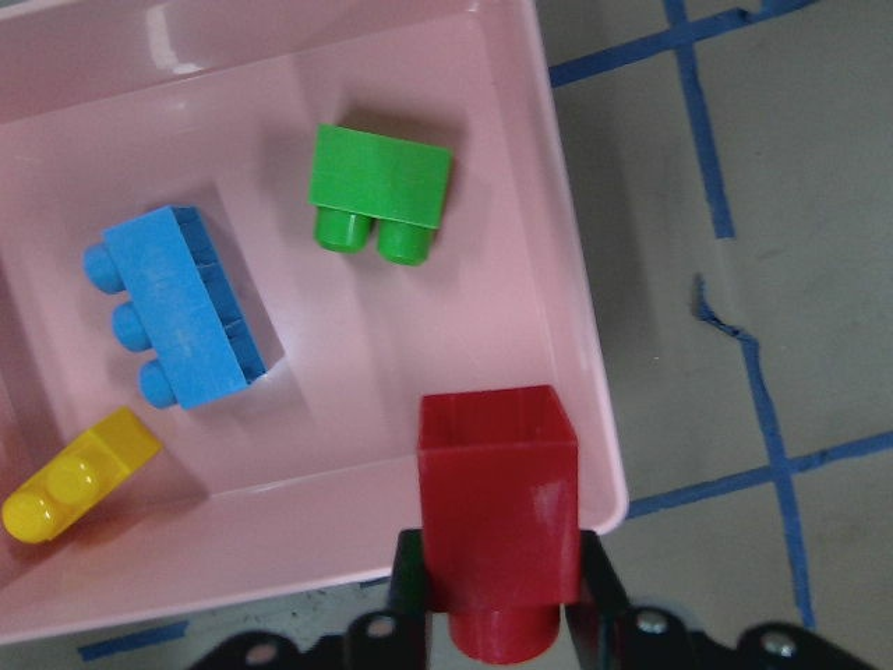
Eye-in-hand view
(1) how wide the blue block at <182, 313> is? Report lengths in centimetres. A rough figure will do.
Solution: About 6 centimetres.
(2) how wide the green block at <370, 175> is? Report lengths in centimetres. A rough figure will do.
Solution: About 6 centimetres.
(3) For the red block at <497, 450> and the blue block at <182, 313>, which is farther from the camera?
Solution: The blue block.
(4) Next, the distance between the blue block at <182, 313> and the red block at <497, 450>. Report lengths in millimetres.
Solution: About 236 millimetres.
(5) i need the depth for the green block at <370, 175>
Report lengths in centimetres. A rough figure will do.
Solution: About 30 centimetres.
